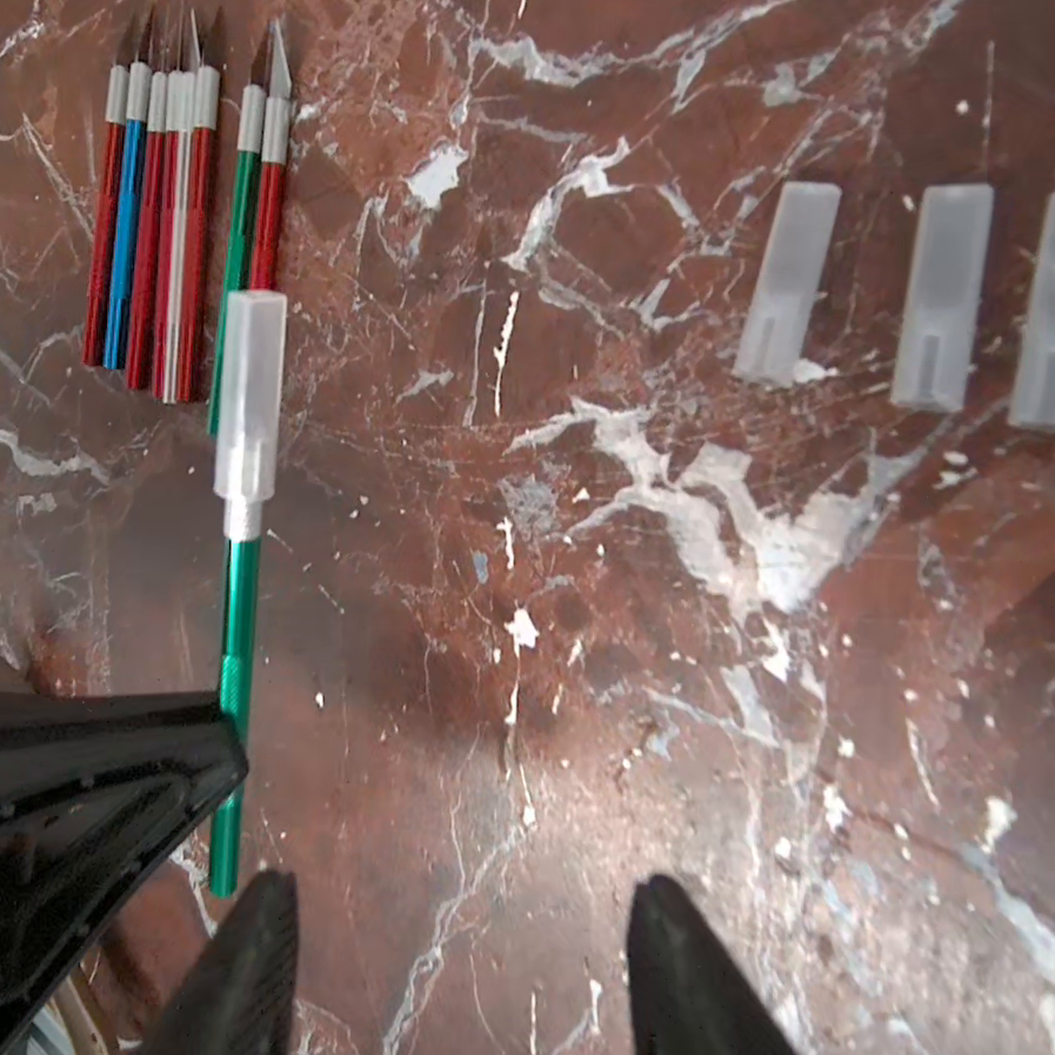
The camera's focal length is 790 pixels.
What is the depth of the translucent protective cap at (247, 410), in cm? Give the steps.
Physical size ≈ 4.9 cm
Opposite edges: (239, 540), (256, 292)
Size in the image = sqrt((256 - 239)^2 + (540 - 292)^2) = 249 px
Depth = focal length * physical size / size in the image = 790 * 4.9 / 249 = 15.5 cm
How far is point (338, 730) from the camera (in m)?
0.256
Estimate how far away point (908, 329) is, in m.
0.156
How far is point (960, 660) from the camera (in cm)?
15.7
